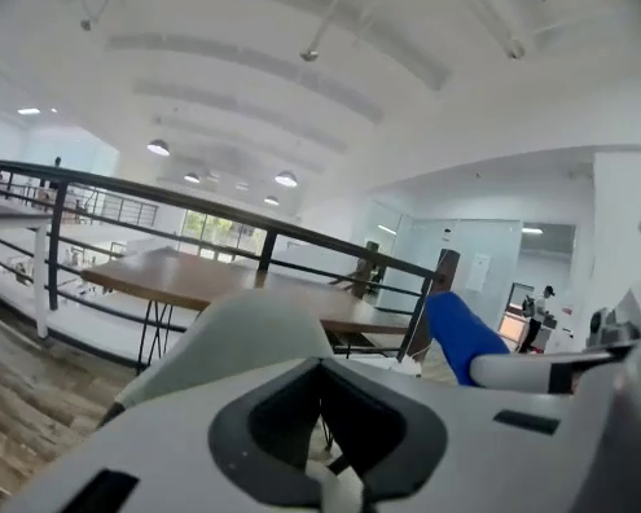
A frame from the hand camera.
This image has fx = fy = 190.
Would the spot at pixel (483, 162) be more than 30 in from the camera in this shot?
yes

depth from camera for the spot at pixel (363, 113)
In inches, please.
125.0 in

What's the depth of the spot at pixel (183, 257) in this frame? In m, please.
0.780 m

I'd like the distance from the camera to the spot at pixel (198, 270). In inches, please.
25.1 in

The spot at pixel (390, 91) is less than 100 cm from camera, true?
no

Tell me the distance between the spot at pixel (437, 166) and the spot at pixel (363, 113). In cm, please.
205.1 cm

